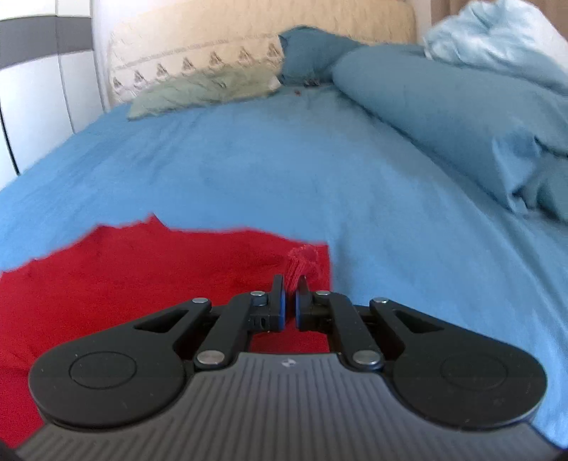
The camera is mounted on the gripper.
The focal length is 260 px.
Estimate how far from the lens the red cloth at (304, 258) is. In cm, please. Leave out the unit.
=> 15
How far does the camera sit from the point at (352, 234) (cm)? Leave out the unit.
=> 26
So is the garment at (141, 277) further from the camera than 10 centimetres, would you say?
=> Yes.
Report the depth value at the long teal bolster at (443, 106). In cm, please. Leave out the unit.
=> 34
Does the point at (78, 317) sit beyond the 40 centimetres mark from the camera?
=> No.
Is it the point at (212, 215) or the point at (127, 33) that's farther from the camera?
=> point at (127, 33)
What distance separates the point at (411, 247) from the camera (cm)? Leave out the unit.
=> 23
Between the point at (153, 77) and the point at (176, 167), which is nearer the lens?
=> point at (176, 167)
